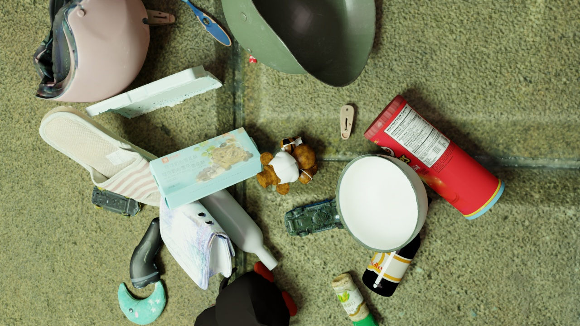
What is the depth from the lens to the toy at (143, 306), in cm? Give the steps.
Opposite edges: (118, 300), (166, 300)
Actual size across the view ~ 9.6 cm
Apparent size = 166 - 118 = 48 px
Focal length ~ 420 px
Distance from the camera = focal length * actual size / apparent size = 420 * 9.6 / 48 = 84.0 cm
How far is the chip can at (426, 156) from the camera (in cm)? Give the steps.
Opposite edges: (380, 113), (490, 207)
Actual size across the view ~ 23.2 cm
Apparent size = sqrt((490 - 380)**2 + (207 - 113)**2) = 145 px
Distance from the camera = focal length * actual size / apparent size = 420 * 23.2 / 145 = 67.2 cm
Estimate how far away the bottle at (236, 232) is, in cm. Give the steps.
Opposite edges: (212, 194), (273, 268)
Actual size across the view ~ 17.5 cm
Apparent size = sqrt((273 - 212)**2 + (268 - 194)**2) = 96 px
Distance from the camera = focal length * actual size / apparent size = 420 * 17.5 / 96 = 76.6 cm
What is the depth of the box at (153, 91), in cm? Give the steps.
Opposite edges: (90, 116), (208, 72)
Actual size across the view ~ 21.5 cm
Apparent size = sqrt((208 - 90)**2 + (116 - 72)**2) = 126 px
Distance from the camera = focal length * actual size / apparent size = 420 * 21.5 / 126 = 71.7 cm
